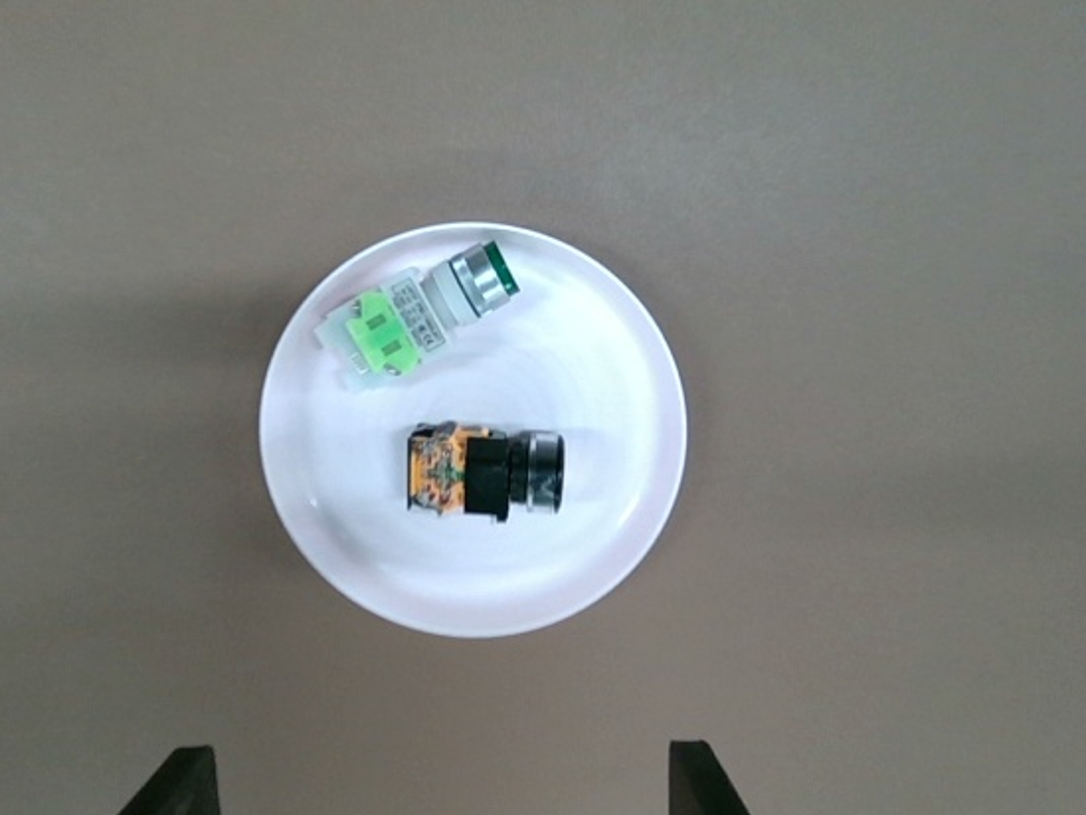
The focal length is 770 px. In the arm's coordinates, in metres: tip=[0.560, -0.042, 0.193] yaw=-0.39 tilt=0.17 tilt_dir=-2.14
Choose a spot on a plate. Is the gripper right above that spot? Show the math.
Plate: at (574, 361)
Spot straight below the gripper: (475, 505)
Offset right in the image ≈ 0.043 m
Offset up in the image ≈ 0.056 m
Image right, in the arm's axes = (cos(yaw), sin(yaw)) = (cos(-0.39), sin(-0.39)) = (0.925, -0.380)
Image up, in the arm's axes = (-sin(yaw), cos(yaw)) = (0.380, 0.925)
Move = offset right × image right + offset up × image up = 0.043 × (0.925, -0.380) + 0.056 × (0.380, 0.925) = (0.061, 0.035) m
New position = tip + move = (0.560, -0.042) + (0.061, 0.035) = (0.621, -0.007) m
Distance to move = √(0.061² + 0.035²) = 0.070 m
Lined up (within 0.02 m)? 0.070 ≥ 0.02, so no
